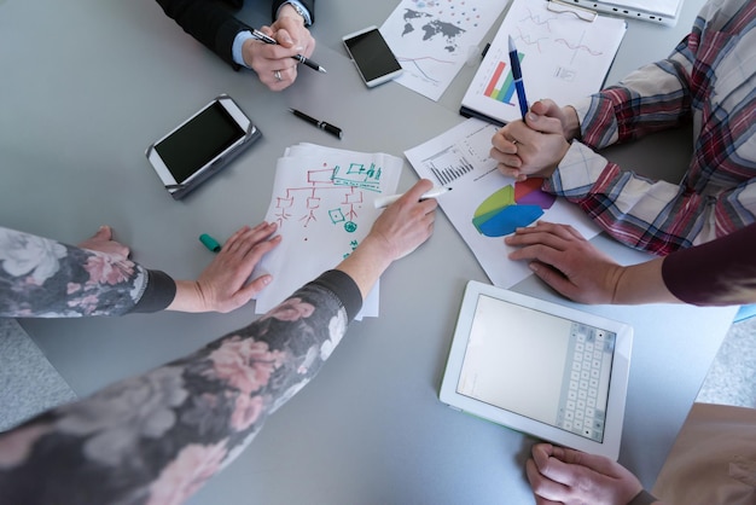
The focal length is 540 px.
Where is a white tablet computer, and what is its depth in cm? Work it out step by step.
Position in the image: (539, 370)
Edge pixels: (454, 331), (623, 408)
Size in the image = sqrt((623 - 454)^2 + (408 - 331)^2) = 186 px
Physical size ≈ 23.9 cm
Distance = focal length * physical size / size in the image = 540 * 23.9 / 186 = 69.4 cm
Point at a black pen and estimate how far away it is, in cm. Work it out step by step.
Position in the image: (295, 57)
Edge pixels: (253, 30), (325, 71)
Size in the image = sqrt((325 - 253)^2 + (71 - 30)^2) = 83 px
Physical size ≈ 13.3 cm
Distance = focal length * physical size / size in the image = 540 * 13.3 / 83 = 86.5 cm
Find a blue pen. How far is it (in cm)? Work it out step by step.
Position in the image: (518, 79)
Edge pixels: (510, 35), (524, 120)
Size in the image = sqrt((524 - 510)^2 + (120 - 35)^2) = 86 px
Physical size ≈ 12.1 cm
Distance = focal length * physical size / size in the image = 540 * 12.1 / 86 = 76.0 cm
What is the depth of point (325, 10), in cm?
96.1
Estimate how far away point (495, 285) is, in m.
0.749
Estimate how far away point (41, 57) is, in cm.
98.3
